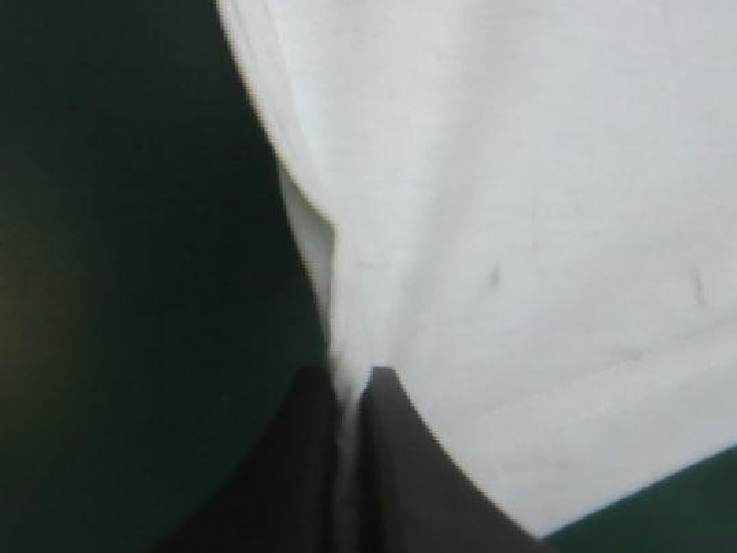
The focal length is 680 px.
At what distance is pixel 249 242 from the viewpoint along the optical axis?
21.9cm

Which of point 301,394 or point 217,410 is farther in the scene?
point 217,410

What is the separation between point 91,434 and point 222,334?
5.2 cm

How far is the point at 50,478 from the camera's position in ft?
0.730

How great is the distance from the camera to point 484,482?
20.7 cm

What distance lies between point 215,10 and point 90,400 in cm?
13.0

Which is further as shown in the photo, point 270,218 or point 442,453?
point 270,218

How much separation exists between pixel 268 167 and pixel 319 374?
0.382ft

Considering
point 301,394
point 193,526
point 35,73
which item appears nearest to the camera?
point 193,526

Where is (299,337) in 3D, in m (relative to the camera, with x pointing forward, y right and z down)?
(0.228, -0.023, 0.020)

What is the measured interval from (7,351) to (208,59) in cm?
11.1

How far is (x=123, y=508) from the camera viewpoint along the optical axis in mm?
228

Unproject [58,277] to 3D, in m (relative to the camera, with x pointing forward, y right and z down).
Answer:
(0.212, -0.098, 0.000)

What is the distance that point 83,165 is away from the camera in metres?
0.207

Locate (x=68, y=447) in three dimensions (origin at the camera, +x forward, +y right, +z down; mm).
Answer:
(222, -97, 55)

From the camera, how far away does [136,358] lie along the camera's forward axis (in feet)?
0.726

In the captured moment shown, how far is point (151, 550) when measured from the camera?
6.7cm

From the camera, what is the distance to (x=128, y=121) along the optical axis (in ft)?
0.678

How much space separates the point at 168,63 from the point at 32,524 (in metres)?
0.155

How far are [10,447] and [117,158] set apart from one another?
9.9 cm

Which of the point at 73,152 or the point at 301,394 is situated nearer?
the point at 301,394

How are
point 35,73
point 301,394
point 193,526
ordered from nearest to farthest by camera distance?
point 193,526
point 301,394
point 35,73

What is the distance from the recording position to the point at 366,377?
0.368 ft
